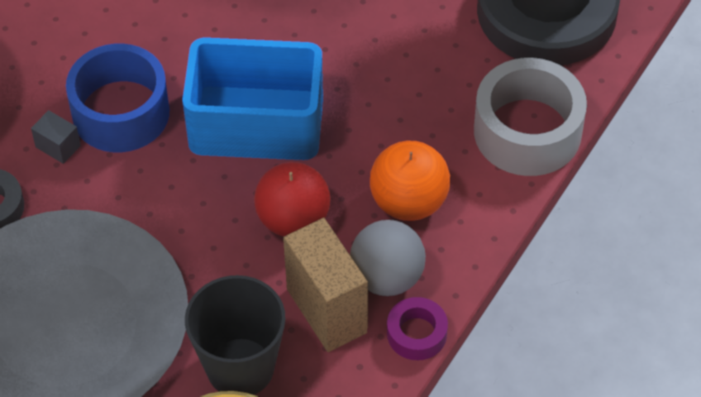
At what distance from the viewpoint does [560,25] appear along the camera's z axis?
1.784m

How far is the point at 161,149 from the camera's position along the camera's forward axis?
1747 millimetres

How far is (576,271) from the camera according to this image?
106.48 inches

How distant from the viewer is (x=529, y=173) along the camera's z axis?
1.724m

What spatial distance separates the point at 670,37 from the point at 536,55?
3.985 feet

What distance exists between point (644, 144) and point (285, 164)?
4.171 feet

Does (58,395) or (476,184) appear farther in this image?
(476,184)

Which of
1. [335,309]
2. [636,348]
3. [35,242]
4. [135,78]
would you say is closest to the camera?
[335,309]

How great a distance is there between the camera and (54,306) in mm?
1646

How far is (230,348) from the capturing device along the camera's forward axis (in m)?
1.622

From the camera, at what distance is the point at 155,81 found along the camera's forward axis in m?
1.754

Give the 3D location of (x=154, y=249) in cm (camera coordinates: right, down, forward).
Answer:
(-17.5, 4.5, 166.1)

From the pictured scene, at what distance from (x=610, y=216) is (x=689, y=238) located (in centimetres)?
11.9

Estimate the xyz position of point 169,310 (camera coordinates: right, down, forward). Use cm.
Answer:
(-15.9, 9.8, 163.0)

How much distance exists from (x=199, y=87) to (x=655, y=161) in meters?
1.217

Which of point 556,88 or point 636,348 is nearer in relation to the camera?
point 556,88

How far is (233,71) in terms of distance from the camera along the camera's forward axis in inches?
69.39
